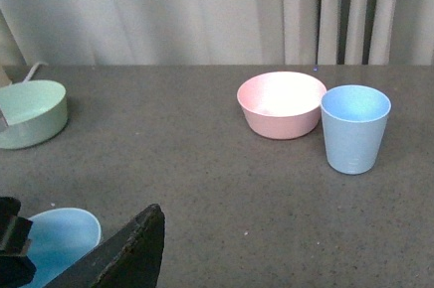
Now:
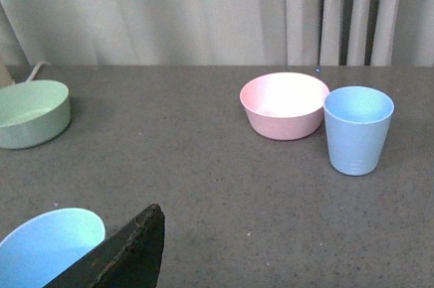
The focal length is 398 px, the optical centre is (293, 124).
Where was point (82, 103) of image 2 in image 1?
[79, 103]
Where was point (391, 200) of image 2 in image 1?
[389, 198]
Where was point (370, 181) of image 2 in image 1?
[368, 179]
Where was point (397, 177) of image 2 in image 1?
[395, 175]
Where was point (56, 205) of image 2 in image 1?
[53, 205]
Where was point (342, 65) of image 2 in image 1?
[340, 63]
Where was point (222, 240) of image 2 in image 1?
[219, 240]
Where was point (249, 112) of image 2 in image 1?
[246, 111]
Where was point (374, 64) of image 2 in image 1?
[372, 62]
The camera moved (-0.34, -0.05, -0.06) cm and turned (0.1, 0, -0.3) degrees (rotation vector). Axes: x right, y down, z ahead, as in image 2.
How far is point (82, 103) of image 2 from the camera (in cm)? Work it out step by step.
In image 1: (79, 103)
Lens distortion: small
With the camera's turn undone = (79, 103) rotated by (-0.1, 0, 0.3) degrees = (79, 103)
Shift in x = 79 - 82 = -3 px, too small to triangulate
Estimated depth: about 61.4 cm
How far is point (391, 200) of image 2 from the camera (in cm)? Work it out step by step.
In image 1: (389, 198)
Lens distortion: small
With the camera's turn undone = (389, 198) rotated by (-0.1, 0, 0.3) degrees = (389, 199)
Shift in x = 389 - 391 = -2 px, too small to triangulate
Estimated depth: about 42.9 cm
